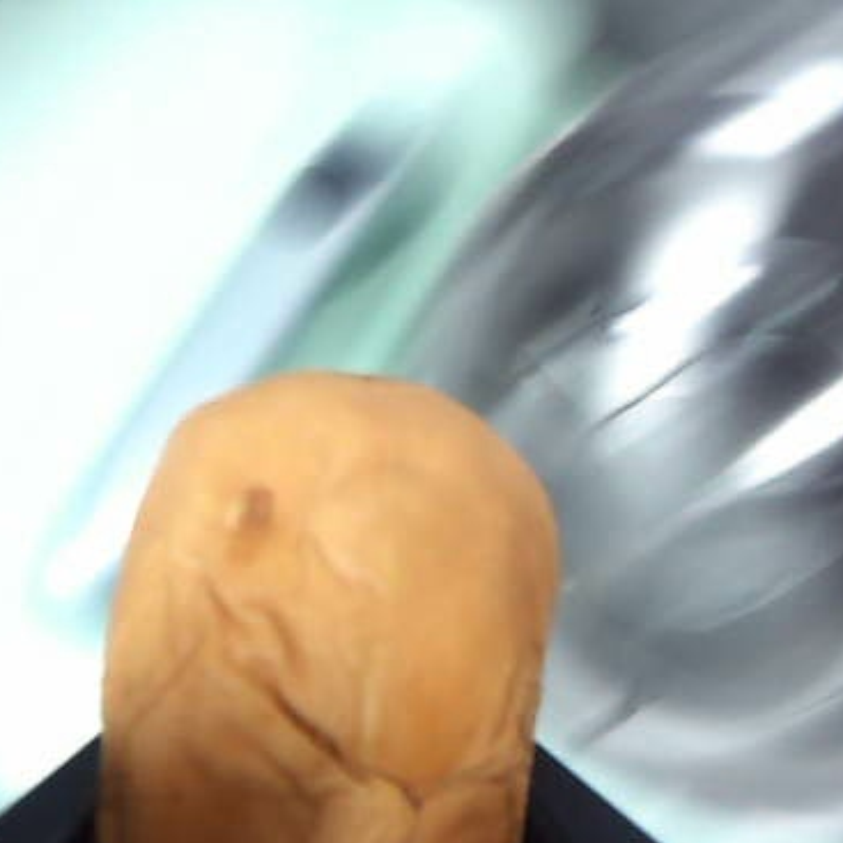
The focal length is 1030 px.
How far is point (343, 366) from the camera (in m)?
0.270
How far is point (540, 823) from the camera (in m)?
0.095
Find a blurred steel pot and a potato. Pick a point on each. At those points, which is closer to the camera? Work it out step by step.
Blurred steel pot: pixel (761, 469), depth ≈ 23.6 cm
Potato: pixel (325, 697), depth ≈ 9.3 cm
Depths: 9.3 < 23.6
Closer: potato
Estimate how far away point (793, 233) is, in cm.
23.3
